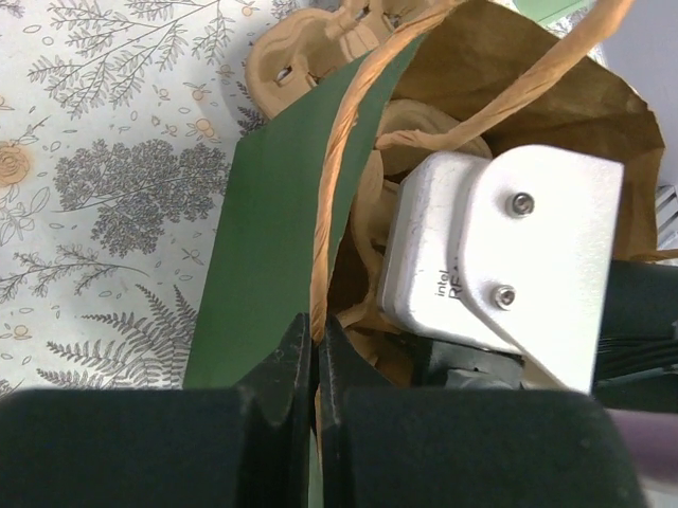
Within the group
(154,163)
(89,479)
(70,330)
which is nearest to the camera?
(89,479)

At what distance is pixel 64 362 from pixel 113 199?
124 millimetres

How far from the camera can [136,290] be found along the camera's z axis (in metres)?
0.344

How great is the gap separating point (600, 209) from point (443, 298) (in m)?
0.040

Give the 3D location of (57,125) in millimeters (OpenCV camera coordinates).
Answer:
(-202, -92, 319)

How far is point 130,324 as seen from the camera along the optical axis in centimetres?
34.2

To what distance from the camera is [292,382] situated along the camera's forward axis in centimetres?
8.6

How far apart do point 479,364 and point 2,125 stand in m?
0.349

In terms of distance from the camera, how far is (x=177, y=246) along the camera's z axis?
359 mm

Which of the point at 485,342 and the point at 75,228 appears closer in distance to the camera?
the point at 485,342

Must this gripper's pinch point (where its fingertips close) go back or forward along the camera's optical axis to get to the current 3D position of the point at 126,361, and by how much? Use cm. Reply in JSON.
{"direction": "forward", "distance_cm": 19.2}

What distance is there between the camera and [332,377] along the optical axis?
89 millimetres

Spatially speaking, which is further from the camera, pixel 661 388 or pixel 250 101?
pixel 250 101

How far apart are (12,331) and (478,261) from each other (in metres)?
0.334

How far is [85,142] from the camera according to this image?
327mm

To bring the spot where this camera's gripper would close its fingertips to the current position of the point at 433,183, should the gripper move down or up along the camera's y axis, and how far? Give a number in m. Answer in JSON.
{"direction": "up", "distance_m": 0.036}

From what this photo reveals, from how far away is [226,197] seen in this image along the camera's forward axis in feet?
1.165

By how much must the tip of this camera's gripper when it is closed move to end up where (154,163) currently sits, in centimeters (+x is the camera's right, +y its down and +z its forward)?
(-13.8, -9.1, 20.2)

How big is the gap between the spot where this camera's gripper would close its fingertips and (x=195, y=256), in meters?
0.244

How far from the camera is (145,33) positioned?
34.7 centimetres

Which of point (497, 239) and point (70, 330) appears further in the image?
point (70, 330)

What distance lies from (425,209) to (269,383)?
51 mm

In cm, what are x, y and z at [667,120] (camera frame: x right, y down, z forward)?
(47.9, -19.5, 67.4)

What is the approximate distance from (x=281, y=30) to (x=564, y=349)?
0.331m

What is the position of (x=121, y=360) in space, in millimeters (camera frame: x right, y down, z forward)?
(-166, 81, 339)

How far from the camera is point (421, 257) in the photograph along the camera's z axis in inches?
4.00

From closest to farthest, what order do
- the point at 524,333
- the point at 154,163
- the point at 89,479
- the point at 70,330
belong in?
the point at 89,479, the point at 524,333, the point at 70,330, the point at 154,163
